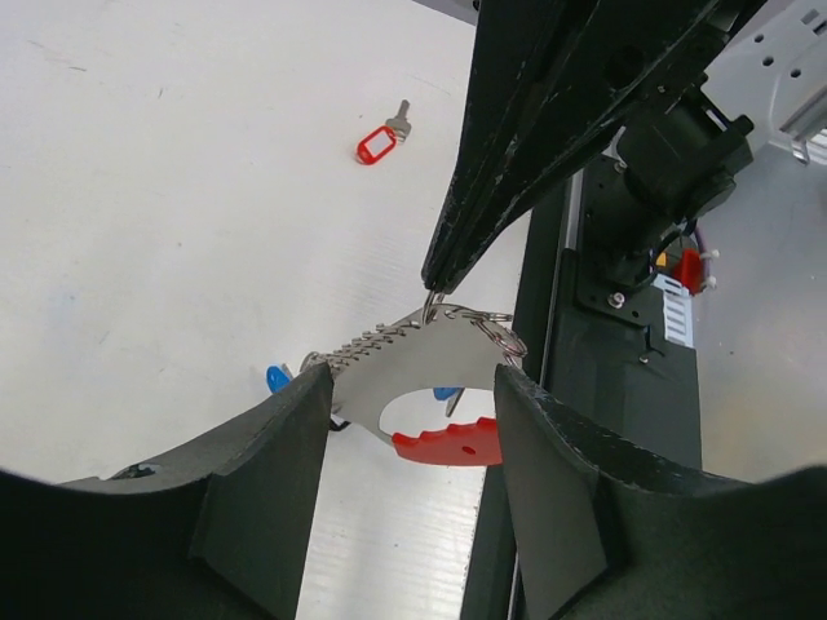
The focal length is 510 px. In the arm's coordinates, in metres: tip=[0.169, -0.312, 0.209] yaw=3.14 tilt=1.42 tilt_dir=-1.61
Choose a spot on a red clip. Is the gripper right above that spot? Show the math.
Red clip: at (443, 448)
Where the gripper would land: (337, 502)
Offset right in the picture ≈ 0.045 m
Offset up in the picture ≈ 0.013 m
Picture right, in the arm's axes = (cos(yaw), sin(yaw)) = (cos(3.14), sin(3.14)) = (-1.000, 0.002)
Picture up, in the arm's axes = (-sin(yaw), cos(yaw)) = (-0.002, -1.000)
Move = offset right · picture right + offset up · picture up = 0.045 · (-1.000, 0.002) + 0.013 · (-0.002, -1.000) = (-0.045, -0.013) m
Goal = tip + move = (0.169, -0.312) + (-0.045, -0.013) = (0.124, -0.325) m
Length of the move = √((-0.045)² + (-0.013)²) = 0.047 m
Lined up (within 0.02 m)? 0.047 ≥ 0.02, so no
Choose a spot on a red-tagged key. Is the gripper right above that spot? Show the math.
Red-tagged key: at (380, 142)
Where the gripper would land: (337, 502)
Offset right in the picture ≈ 0.014 m
Offset up in the picture ≈ 0.311 m
Picture right, in the arm's axes = (cos(yaw), sin(yaw)) = (cos(3.14), sin(3.14)) = (-1.000, 0.002)
Picture up, in the arm's axes = (-sin(yaw), cos(yaw)) = (-0.002, -1.000)
Move = offset right · picture right + offset up · picture up = 0.014 · (-1.000, 0.002) + 0.311 · (-0.002, -1.000) = (-0.015, -0.311) m
Goal = tip + move = (0.169, -0.312) + (-0.015, -0.311) = (0.154, -0.623) m
Length of the move = √((-0.015)² + (-0.311)²) = 0.311 m
Lined up (within 0.02 m)? 0.311 ≥ 0.02, so no
